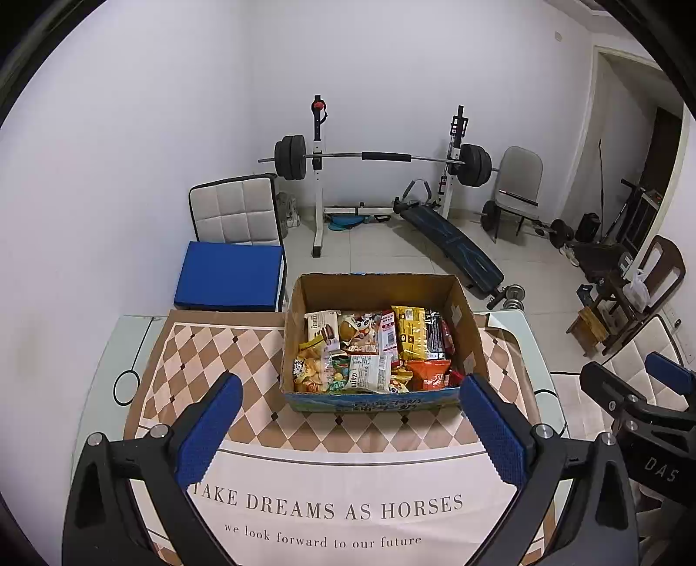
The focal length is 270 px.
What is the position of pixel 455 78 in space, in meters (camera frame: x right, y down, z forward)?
(0.778, -1.600, 1.372)

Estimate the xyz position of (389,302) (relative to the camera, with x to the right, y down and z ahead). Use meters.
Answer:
(0.088, 0.017, 0.589)

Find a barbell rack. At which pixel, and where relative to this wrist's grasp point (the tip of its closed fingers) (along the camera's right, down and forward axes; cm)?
[374,157], offset (16.6, -95.8, 148.9)

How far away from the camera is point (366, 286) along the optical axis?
553 millimetres

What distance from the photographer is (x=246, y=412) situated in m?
0.443

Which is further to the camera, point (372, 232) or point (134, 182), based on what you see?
point (372, 232)

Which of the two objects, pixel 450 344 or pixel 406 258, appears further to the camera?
pixel 406 258

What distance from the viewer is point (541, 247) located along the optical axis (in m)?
2.092

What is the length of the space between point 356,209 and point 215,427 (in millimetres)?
2160

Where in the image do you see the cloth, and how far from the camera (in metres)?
(331,510), 0.328 metres

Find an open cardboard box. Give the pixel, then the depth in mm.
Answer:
(468, 325), 474 mm

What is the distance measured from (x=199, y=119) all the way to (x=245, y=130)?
636mm

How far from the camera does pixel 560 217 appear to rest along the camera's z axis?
215.1 cm

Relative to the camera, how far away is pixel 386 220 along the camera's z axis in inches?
89.32

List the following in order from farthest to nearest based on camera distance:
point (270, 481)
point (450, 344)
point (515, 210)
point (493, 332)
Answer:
point (515, 210), point (493, 332), point (450, 344), point (270, 481)

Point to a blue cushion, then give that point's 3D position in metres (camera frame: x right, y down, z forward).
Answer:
(231, 281), at (-0.465, -0.054, 0.974)

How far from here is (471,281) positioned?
1.613 metres

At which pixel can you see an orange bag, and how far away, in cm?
(429, 375), 44.7 cm

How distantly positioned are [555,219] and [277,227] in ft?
9.333

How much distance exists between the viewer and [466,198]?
220.5 centimetres

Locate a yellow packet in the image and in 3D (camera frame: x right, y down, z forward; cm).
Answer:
(409, 333), at (11.7, 7.6, 51.4)

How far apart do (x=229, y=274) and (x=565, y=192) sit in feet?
10.042

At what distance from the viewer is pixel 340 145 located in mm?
1819
